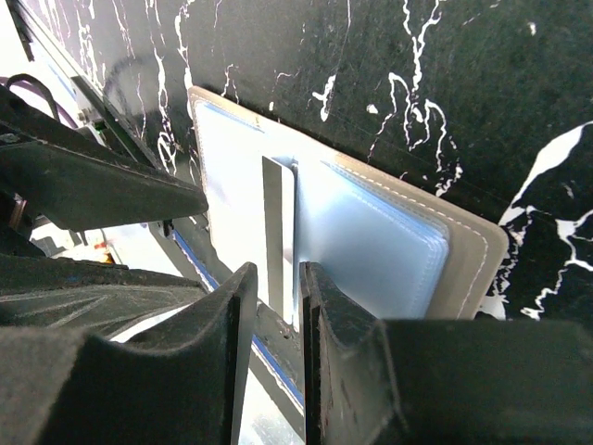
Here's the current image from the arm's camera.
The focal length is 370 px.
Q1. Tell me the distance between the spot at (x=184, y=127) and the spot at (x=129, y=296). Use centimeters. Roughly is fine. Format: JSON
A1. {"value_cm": 12}

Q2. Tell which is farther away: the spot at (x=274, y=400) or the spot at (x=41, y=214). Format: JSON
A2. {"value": "spot at (x=274, y=400)"}

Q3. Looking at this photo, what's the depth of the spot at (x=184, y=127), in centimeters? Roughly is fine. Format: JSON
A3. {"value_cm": 22}

